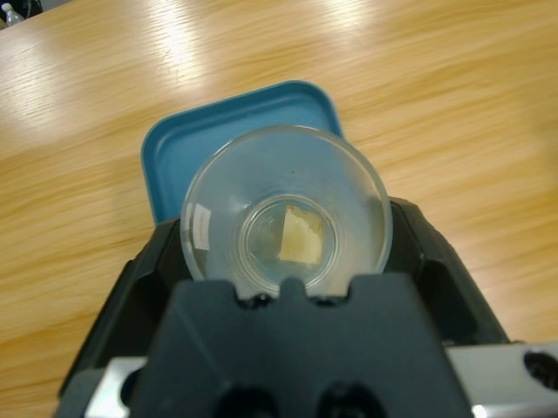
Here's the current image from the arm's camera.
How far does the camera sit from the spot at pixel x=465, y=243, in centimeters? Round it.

21 centimeters, roughly.

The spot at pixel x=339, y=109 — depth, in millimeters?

The depth is 232 millimeters.

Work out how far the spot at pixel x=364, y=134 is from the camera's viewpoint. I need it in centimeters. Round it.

About 23 centimeters from the camera.

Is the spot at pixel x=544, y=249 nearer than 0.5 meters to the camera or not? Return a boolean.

true

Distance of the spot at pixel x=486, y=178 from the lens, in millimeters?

Its depth is about 216 millimeters.

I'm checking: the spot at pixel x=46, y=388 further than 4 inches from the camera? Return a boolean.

true

